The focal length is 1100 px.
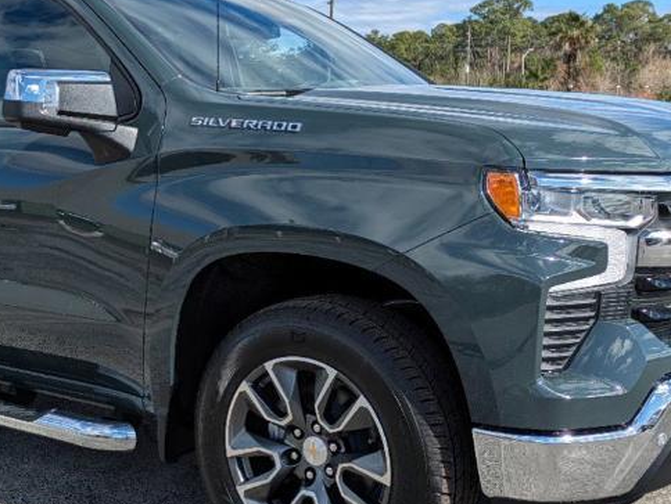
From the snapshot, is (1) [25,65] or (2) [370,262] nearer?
(2) [370,262]

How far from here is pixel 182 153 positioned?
11.1 feet

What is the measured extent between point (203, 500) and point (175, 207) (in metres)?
1.26

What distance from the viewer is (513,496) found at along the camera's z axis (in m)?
2.92

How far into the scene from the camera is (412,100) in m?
3.44

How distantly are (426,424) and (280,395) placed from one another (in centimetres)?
47

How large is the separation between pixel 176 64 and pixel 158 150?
341 mm

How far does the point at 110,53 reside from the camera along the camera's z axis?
12.0ft

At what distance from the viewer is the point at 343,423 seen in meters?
3.14

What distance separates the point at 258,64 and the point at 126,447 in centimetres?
142

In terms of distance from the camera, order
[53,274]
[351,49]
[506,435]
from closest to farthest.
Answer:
[506,435] → [53,274] → [351,49]

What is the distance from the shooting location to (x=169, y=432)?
3.57 meters

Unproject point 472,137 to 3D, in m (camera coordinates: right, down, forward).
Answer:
(0.35, -0.30, 2.95)

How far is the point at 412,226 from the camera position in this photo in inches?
117

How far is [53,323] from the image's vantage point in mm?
3692

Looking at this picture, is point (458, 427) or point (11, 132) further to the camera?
point (11, 132)

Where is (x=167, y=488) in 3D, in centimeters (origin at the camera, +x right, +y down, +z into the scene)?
(-64, 90, 416)

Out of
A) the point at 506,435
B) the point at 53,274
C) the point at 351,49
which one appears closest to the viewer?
the point at 506,435

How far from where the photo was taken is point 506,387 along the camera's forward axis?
2869 millimetres

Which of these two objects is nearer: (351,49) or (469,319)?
(469,319)

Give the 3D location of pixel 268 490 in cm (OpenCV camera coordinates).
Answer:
(-20, 72, 329)

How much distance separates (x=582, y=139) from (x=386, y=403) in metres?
0.87

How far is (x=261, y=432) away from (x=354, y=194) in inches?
32.1
